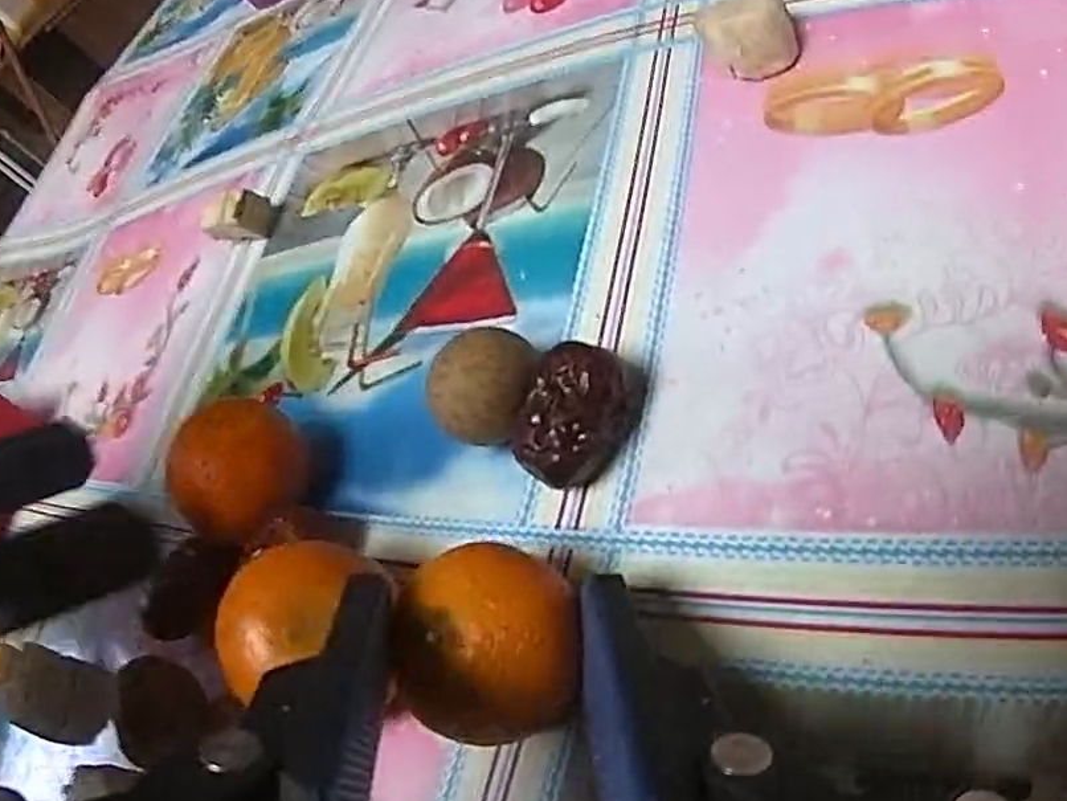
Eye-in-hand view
**Need depth of the brown round fruit at (479, 383) from the camera. In cm, please.**
14.9 centimeters

**Would a 0.9 centimeters slot accommodate the brown round fruit at (479, 383) widthwise? (Y/N)**
N

